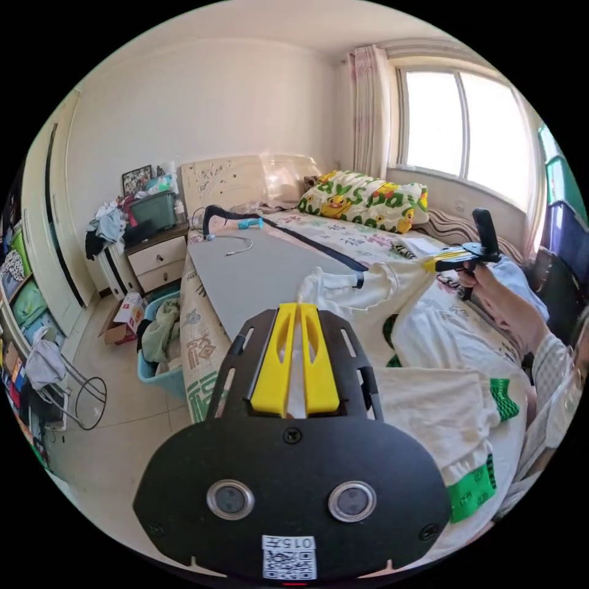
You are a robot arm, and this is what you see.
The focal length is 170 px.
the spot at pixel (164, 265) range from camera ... 127 centimeters
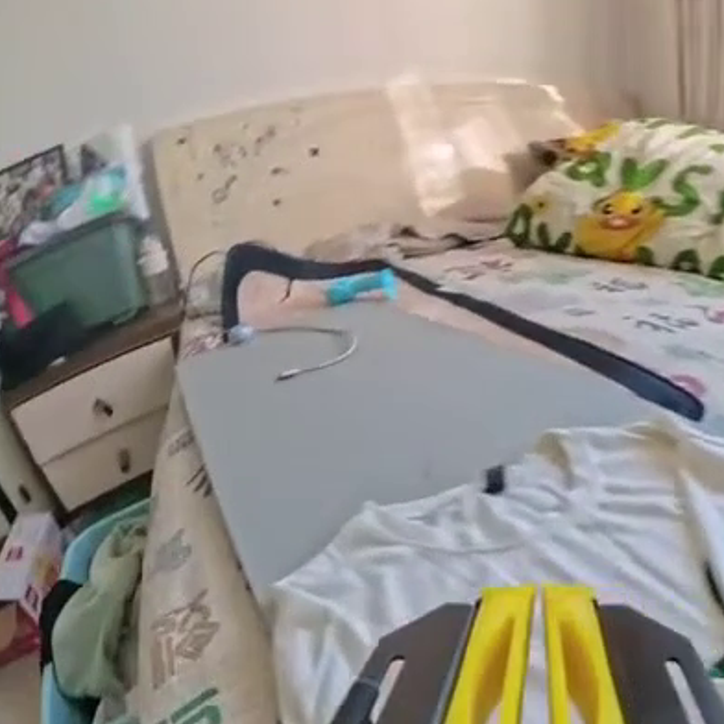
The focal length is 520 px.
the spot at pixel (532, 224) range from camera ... 167 centimeters
